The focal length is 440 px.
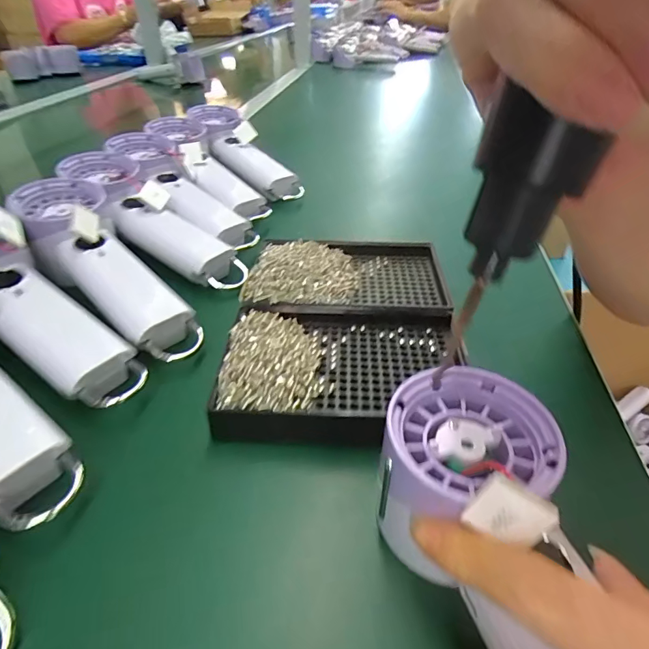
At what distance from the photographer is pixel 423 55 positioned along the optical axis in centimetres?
140.8

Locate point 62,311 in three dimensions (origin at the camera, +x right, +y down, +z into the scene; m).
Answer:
(-0.156, -0.008, 0.262)

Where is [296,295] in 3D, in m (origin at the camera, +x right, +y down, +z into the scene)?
(-0.019, -0.019, 0.287)

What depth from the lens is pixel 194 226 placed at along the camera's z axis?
358 mm

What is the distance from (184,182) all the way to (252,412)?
27.7cm

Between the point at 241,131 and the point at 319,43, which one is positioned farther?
the point at 319,43

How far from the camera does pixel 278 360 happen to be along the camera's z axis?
0.781 feet

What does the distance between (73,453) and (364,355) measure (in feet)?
0.510

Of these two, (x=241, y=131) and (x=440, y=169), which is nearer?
(x=241, y=131)

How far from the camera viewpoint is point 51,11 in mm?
1517

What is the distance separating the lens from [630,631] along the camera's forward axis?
0.097 m

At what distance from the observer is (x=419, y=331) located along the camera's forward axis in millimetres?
275

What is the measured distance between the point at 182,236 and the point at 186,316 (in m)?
0.104

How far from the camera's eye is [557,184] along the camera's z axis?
111mm

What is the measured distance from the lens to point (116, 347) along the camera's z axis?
9.75 inches

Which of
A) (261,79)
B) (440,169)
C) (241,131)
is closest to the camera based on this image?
(241,131)

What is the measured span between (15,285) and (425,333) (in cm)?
25.2

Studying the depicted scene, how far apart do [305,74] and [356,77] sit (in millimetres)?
158

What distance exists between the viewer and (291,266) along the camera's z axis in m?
0.308

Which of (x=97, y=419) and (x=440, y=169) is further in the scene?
(x=440, y=169)

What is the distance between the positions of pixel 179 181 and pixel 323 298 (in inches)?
8.10

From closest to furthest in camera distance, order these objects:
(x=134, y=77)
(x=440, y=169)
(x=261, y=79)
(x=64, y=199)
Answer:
(x=64, y=199)
(x=134, y=77)
(x=440, y=169)
(x=261, y=79)

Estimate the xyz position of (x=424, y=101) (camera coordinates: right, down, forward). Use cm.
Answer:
(32.9, -73.1, 144.6)
